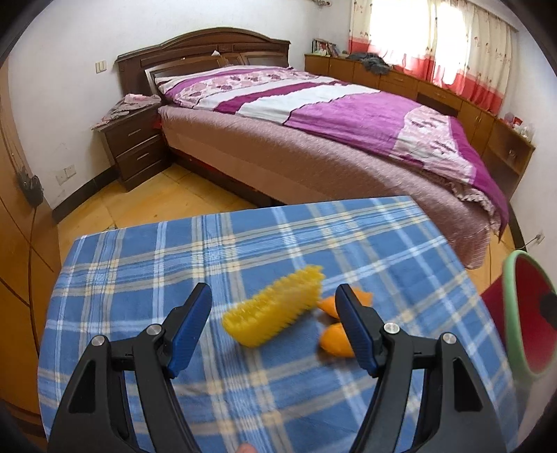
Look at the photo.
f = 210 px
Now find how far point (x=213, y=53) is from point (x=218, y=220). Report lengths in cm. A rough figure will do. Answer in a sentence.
The actual distance between point (x=218, y=220) and point (x=213, y=53) is close to 204cm.

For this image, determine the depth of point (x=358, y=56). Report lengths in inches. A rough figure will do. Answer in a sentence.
From the viewpoint of this photo, point (x=358, y=56) is 81in away.

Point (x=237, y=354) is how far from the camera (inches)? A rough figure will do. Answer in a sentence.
Along the camera's viewing axis, point (x=237, y=354) is 6in out.

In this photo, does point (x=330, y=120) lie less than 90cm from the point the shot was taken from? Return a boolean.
True

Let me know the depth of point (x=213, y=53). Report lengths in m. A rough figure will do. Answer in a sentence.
In this image, the depth of point (x=213, y=53) is roughly 1.40m.

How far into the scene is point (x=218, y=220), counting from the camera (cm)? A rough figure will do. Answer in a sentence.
From the lens, point (x=218, y=220) is about 26cm away.

